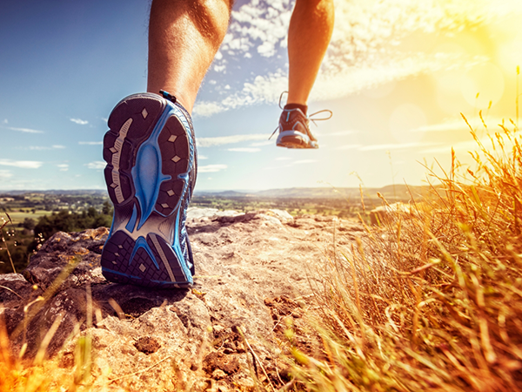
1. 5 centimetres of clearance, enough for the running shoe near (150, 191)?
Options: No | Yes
No
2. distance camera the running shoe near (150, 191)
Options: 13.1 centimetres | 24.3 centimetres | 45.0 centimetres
45.0 centimetres
